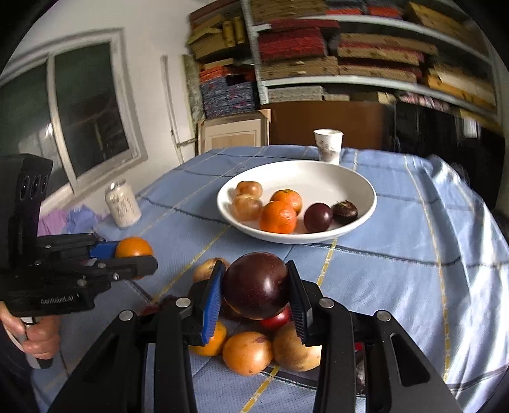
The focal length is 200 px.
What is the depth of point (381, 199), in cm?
30.5
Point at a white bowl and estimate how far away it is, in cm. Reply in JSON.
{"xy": [329, 184], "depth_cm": 35.8}
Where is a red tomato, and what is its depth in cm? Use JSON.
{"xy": [271, 324], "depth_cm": 14.3}
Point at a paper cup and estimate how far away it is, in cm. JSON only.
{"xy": [329, 139], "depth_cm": 42.6}
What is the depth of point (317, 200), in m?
0.325
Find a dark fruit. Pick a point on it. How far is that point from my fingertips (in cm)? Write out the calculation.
Where the fingertips would meet: at (257, 270), depth ≈ 12.9 cm
Dark fruit: at (318, 214), depth ≈ 23.2 cm
Ahead = object depth − fingertip depth = 23.2 − 12.9 = 10.3 cm
Right of the fingertips ≈ 7.6 cm
Down from the fingertips ≈ -4.0 cm
Total distance = √(ahead² + right² + down²) = √(10.3² + 7.6² + (-4.0)²) = 13.4 cm
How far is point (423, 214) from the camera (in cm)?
24.6
